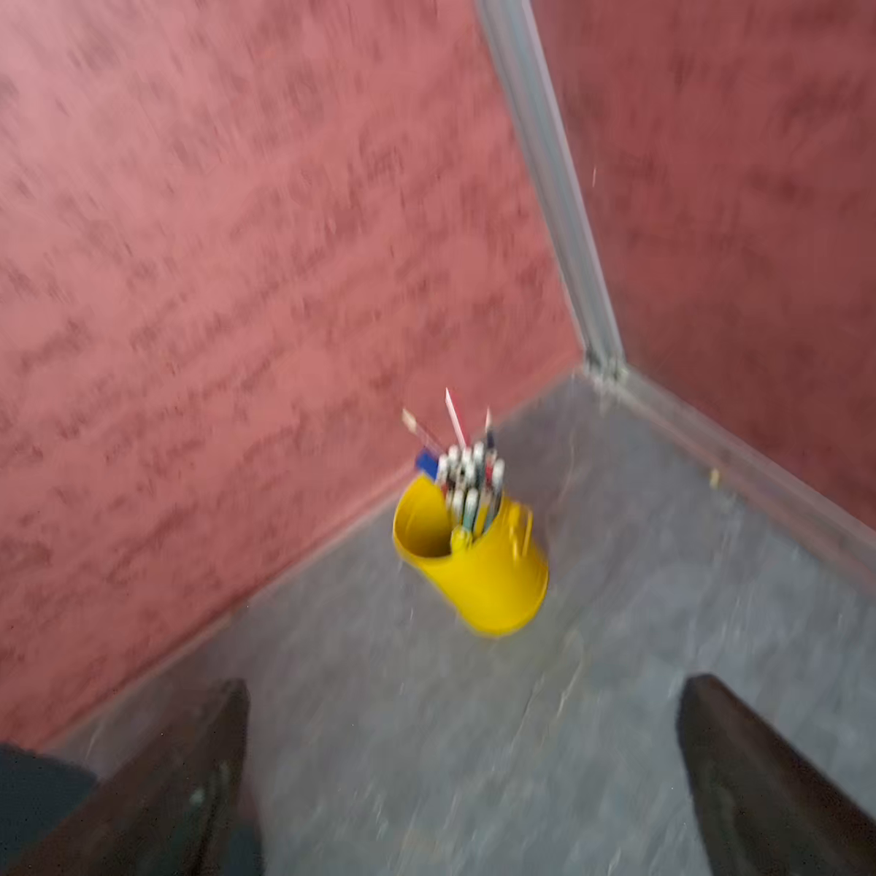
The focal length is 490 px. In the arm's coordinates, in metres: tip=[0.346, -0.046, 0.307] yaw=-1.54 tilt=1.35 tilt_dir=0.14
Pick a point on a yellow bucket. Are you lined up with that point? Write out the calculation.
Yellow bucket: at (490, 579)
Where the gripper would land if lowered straight down: below the picture
Gap right in the picture ≈ -0.079 m
Gap up in the picture ≈ 0.179 m
Picture right, in the arm's axes = (cos(yaw), sin(yaw)) = (cos(-1.54), sin(-1.54)) = (0.031, -1.000)
Picture up, in the arm's axes = (-sin(yaw), cos(yaw)) = (1.000, 0.031)
Move = gap right × picture right + gap up × picture up = -0.079 × (0.031, -1.000) + 0.179 × (1.000, 0.031) = (0.177, 0.085) m
Goal = tip + move = (0.346, -0.046) + (0.177, 0.085) = (0.523, 0.039) m
Length of the move = √(0.177² + 0.085²) = 0.196 m
Lined up (within 0.02 m)? 0.196 ≥ 0.02, so no
